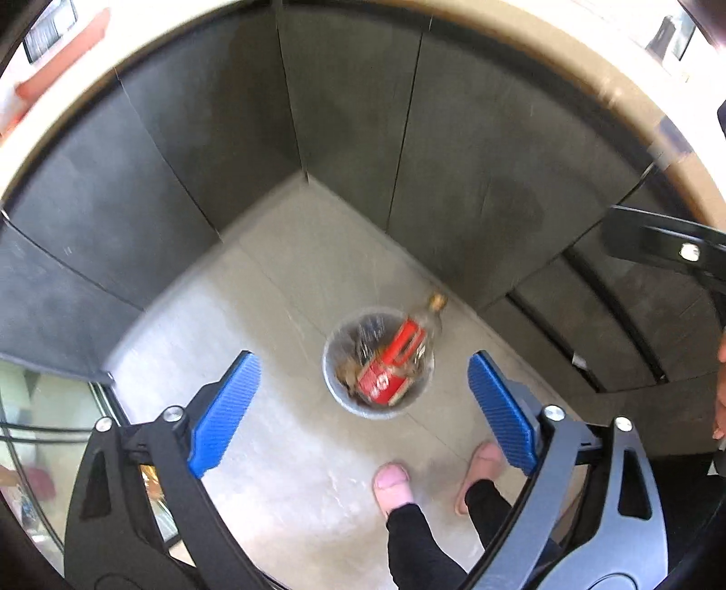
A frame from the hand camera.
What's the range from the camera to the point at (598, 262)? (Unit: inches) 11.8 inches
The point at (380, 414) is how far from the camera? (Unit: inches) 19.4 inches
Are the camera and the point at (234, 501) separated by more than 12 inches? yep
